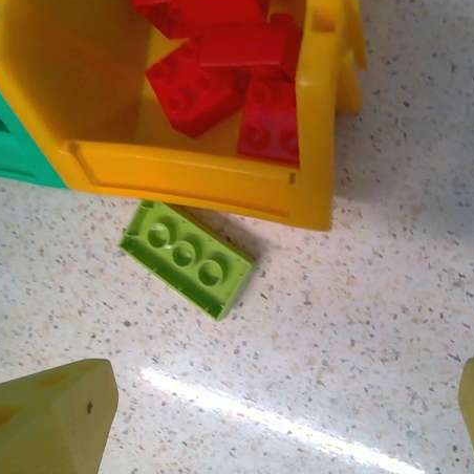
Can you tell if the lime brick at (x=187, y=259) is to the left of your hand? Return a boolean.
True

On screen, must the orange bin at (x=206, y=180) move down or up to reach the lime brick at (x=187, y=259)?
down

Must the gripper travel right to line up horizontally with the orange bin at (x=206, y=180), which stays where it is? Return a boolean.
False

